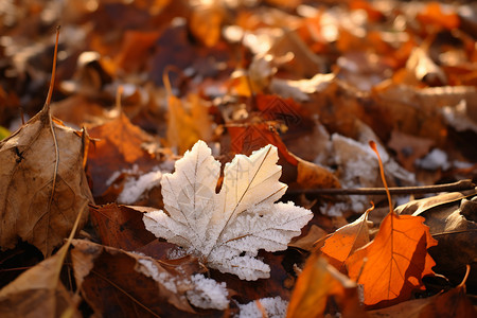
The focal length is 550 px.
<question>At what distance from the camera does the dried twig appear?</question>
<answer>From the look of it, the dried twig is 0.280 meters from the camera.</answer>
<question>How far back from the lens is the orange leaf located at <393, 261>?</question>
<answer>From the look of it, the orange leaf located at <393, 261> is 0.238 meters from the camera.</answer>
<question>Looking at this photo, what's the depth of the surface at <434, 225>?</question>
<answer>The image puts the surface at <434, 225> at a depth of 0.260 meters.</answer>
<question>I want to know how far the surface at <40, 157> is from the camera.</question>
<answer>The surface at <40, 157> has a depth from the camera of 0.255 meters.</answer>
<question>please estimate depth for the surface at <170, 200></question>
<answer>Seen from the camera, the surface at <170, 200> lies at a depth of 0.246 meters.</answer>
